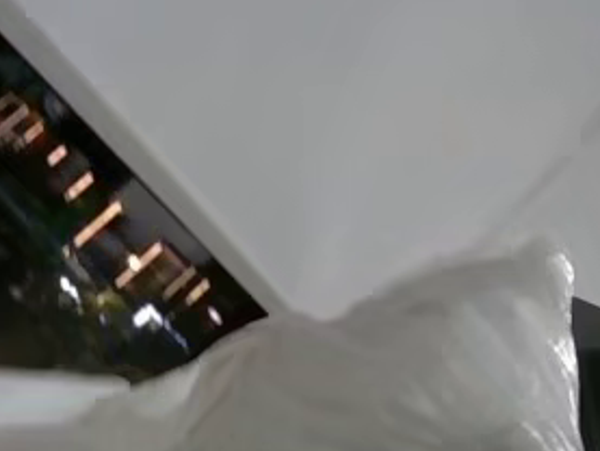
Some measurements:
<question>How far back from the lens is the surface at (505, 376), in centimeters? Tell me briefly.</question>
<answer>The distance from the camera to the surface at (505, 376) is 6.5 centimeters.</answer>
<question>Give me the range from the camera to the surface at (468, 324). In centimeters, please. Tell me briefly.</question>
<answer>The surface at (468, 324) sits 6.8 centimeters from the camera.</answer>
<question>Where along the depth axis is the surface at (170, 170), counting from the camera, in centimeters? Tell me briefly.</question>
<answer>The z-distance from the camera to the surface at (170, 170) is 98.7 centimeters.</answer>
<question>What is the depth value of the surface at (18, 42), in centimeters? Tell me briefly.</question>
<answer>In camera coordinates, the surface at (18, 42) has a depth of 84.6 centimeters.</answer>
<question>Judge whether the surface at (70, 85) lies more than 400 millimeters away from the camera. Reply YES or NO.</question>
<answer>YES.</answer>
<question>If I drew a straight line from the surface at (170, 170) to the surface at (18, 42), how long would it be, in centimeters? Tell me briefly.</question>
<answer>Going straight from the surface at (170, 170) to the surface at (18, 42) covers 21.2 centimeters.</answer>
